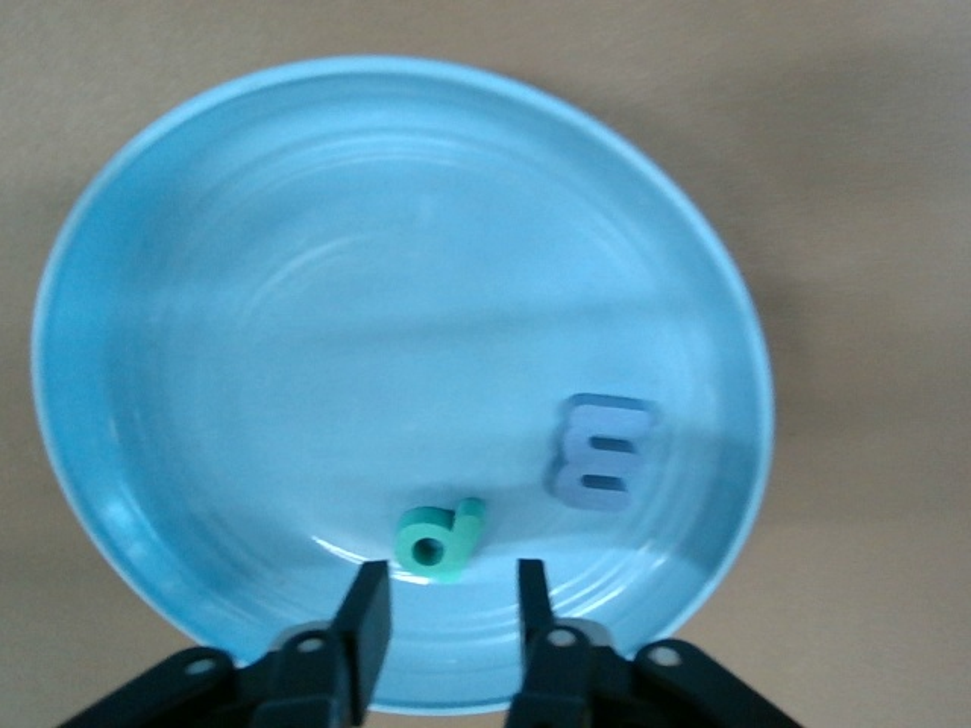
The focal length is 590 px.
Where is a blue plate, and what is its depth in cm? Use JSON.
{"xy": [331, 296], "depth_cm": 16.2}
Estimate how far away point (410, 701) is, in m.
0.199
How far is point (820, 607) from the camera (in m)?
0.201
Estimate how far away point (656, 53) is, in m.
0.139
